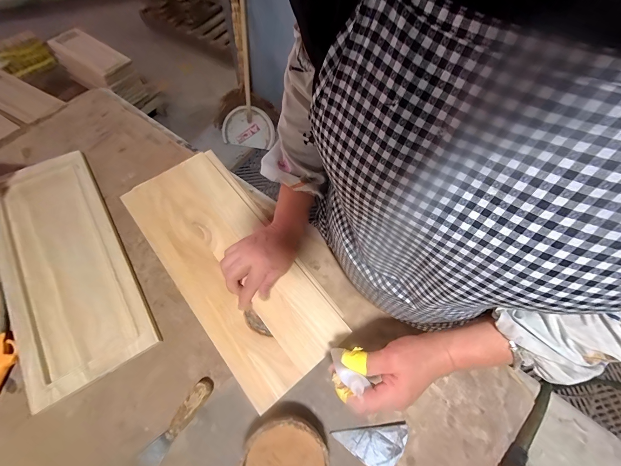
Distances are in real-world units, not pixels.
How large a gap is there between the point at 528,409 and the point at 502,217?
467 mm

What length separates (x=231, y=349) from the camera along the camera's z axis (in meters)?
0.416

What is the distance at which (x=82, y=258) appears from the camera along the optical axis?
51.1 cm

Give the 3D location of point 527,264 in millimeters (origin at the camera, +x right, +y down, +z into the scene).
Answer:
(130, 19, 164)

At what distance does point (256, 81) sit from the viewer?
1.395m

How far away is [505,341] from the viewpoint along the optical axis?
299 millimetres

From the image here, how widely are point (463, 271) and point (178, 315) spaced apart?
0.455 m

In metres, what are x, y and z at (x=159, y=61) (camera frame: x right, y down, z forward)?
(-0.920, -1.044, 1.667)

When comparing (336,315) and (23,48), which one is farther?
(23,48)

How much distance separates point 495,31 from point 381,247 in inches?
6.68

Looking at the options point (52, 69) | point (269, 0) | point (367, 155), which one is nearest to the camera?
point (367, 155)

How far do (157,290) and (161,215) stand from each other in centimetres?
13.4

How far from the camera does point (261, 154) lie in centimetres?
159.4

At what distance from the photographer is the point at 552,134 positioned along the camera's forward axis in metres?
0.136

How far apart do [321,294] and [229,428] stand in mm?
237

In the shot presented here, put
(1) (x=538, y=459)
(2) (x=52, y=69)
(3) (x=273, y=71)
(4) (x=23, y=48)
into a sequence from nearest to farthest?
(1) (x=538, y=459) < (3) (x=273, y=71) < (4) (x=23, y=48) < (2) (x=52, y=69)

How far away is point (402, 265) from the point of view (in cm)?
26.1

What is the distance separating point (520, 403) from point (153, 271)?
663 millimetres

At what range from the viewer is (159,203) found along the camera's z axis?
0.511 metres

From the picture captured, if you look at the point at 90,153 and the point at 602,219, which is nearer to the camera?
the point at 602,219

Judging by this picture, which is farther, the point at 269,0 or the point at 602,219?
the point at 269,0

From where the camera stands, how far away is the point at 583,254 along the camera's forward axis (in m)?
0.148

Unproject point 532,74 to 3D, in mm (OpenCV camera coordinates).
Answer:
(103, -74, 128)
